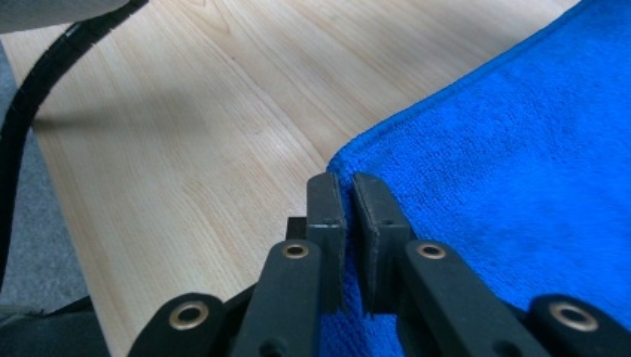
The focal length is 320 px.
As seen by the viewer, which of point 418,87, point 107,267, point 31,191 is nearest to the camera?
point 107,267

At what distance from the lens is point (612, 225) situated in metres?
0.147

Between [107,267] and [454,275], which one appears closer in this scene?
[454,275]

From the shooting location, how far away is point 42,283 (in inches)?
28.81

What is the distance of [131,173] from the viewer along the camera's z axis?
162 millimetres

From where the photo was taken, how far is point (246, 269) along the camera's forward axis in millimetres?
138

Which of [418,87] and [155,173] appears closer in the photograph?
[155,173]

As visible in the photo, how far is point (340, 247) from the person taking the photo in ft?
0.256

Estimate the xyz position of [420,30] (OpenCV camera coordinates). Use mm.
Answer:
(75, -105, 229)

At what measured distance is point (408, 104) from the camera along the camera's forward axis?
190 millimetres

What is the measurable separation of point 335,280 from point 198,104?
0.146 metres

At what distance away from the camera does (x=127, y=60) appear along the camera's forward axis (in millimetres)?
207

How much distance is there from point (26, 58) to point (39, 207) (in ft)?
2.693

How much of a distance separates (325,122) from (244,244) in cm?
8.0

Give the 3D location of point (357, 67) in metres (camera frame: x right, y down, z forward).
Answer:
(0.027, -0.071, 0.206)

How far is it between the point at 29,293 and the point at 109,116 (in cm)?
81.0

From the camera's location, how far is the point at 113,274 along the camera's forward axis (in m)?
0.136
